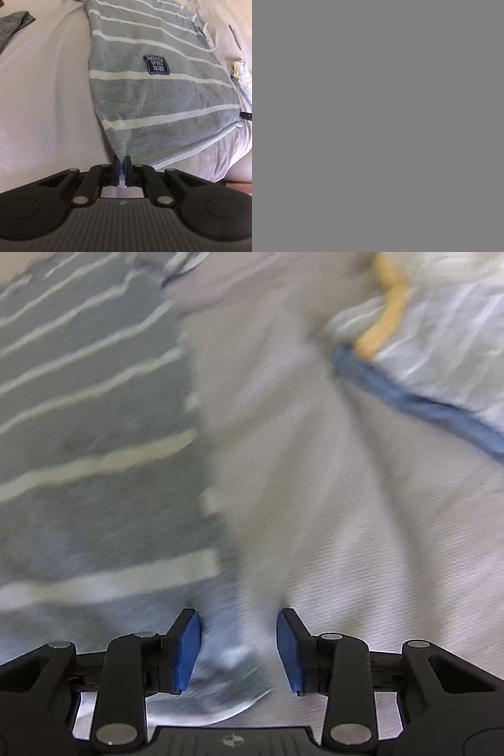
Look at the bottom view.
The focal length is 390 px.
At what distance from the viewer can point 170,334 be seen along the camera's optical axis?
257 mm

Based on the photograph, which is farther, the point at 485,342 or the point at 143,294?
the point at 143,294

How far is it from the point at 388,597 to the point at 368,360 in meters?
0.136

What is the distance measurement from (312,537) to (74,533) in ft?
0.398

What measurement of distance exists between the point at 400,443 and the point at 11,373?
32.9 cm

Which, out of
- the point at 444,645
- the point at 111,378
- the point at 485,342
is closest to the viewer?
the point at 444,645

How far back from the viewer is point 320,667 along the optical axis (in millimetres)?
89

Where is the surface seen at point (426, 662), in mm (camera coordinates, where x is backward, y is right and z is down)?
(-77, 40, 35)

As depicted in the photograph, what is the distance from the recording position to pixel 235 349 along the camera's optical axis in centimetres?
23.8

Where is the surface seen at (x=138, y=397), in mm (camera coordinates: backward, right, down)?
(-230, -70, -67)

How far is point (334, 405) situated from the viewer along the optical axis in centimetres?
20.2

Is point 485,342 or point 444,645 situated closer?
point 444,645

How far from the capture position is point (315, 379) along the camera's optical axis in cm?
21.3

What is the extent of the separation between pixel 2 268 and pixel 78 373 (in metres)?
0.457

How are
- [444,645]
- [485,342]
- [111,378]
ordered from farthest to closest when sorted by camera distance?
[111,378], [485,342], [444,645]

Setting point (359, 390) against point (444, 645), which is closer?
point (444, 645)

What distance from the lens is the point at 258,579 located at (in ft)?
0.555

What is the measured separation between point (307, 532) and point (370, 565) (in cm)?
3.2

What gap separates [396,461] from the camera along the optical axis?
18.3 centimetres

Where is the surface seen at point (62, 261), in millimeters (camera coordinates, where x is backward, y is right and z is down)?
(-399, -242, -328)

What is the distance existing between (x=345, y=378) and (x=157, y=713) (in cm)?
19.8

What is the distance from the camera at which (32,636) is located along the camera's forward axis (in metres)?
0.171

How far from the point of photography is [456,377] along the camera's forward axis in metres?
0.188
